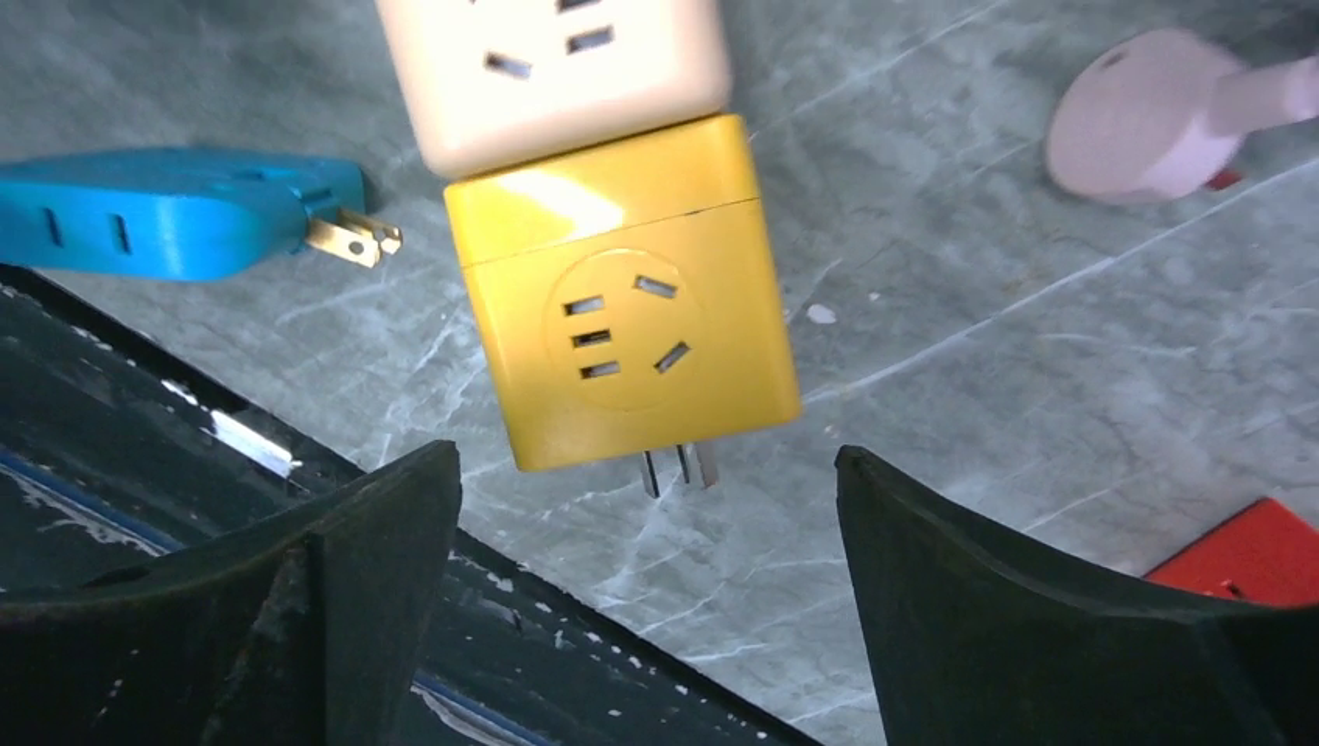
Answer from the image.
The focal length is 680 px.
Does the socket seen at [619, 283] measure less than 10 centimeters from side to side? Reply YES or NO.
Answer:
YES.
What's the spatial distance between the plug seen at [537, 78] and the socket seen at [619, 283] (centimetres)? Roughly is fine.
Answer:
4 centimeters.
